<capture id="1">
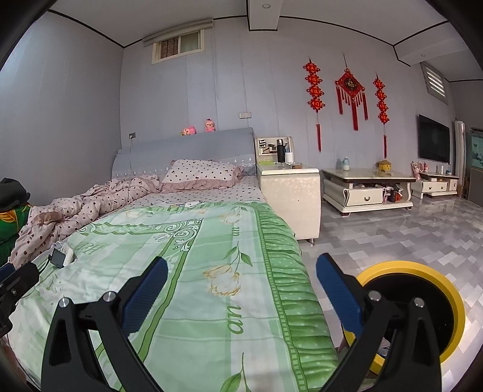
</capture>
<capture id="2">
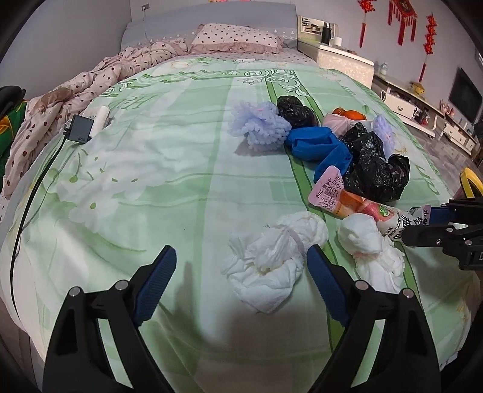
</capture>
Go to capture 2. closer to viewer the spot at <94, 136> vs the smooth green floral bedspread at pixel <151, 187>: The smooth green floral bedspread at pixel <151, 187>.
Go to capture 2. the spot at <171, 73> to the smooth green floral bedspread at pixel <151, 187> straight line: 0.6 metres.
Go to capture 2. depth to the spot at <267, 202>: 0.2 metres.
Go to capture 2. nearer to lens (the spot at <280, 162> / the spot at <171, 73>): The spot at <280, 162>.
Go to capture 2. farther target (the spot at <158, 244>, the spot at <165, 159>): The spot at <165, 159>.
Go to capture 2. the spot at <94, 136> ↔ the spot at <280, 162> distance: 0.4 metres.
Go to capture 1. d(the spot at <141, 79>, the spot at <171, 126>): 1.1 metres.
